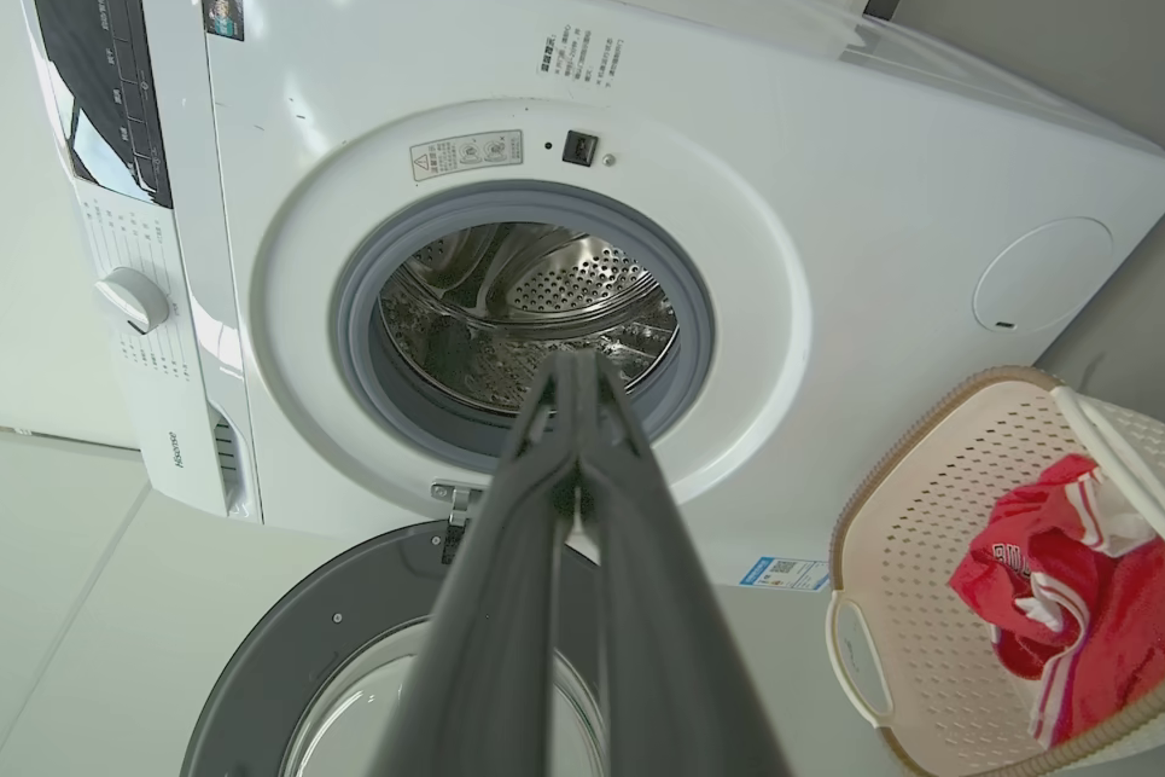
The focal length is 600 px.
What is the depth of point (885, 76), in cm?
37.8
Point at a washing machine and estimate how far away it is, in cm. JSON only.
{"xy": [456, 146], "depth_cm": 42.3}
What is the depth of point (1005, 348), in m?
0.525
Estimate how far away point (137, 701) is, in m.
1.026
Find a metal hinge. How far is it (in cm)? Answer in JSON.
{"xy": [446, 494], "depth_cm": 66.7}
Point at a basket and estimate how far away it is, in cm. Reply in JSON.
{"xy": [928, 684], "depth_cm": 50.8}
